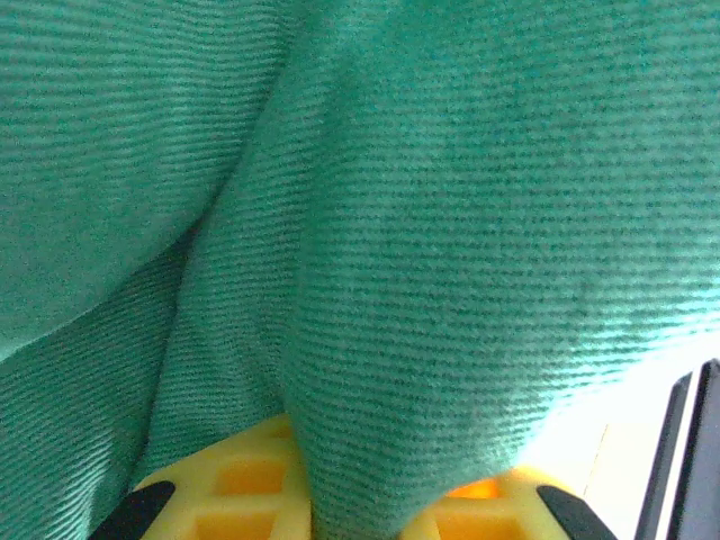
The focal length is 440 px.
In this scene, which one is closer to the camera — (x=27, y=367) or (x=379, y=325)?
(x=379, y=325)

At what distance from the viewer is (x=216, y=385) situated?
3.44 inches

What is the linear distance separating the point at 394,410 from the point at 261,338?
0.032 metres

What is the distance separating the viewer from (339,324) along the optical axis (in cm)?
6.3

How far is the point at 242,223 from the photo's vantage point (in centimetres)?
7.8

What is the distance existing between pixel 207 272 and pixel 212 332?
0.46 inches

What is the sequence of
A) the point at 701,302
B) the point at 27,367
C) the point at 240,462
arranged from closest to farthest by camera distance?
the point at 701,302 < the point at 240,462 < the point at 27,367

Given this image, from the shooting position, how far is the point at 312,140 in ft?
0.234

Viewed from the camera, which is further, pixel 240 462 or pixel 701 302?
pixel 240 462

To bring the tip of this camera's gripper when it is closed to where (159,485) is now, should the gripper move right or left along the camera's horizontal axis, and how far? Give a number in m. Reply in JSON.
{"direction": "left", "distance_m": 0.028}

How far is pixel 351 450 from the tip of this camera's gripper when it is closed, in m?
0.035

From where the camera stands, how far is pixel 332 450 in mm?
62

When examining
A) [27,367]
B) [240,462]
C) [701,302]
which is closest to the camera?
[701,302]

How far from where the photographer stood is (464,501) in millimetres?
59

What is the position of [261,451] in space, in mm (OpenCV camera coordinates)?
(-15, 29, 73)

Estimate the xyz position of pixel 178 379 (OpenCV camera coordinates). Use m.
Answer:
(-0.036, 0.022, 0.090)

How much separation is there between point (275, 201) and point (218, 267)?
17 millimetres

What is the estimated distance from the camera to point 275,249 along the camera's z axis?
0.251 feet

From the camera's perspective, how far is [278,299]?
0.254 ft

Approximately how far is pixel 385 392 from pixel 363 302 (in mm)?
12

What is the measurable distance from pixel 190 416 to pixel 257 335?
0.082ft

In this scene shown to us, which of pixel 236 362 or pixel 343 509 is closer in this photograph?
pixel 343 509

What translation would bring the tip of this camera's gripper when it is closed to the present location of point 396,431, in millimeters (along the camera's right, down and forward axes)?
(5, -14, -36)

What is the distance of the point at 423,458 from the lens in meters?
0.057

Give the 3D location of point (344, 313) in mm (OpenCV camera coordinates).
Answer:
(-1, 6, 62)

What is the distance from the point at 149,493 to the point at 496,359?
5.0cm
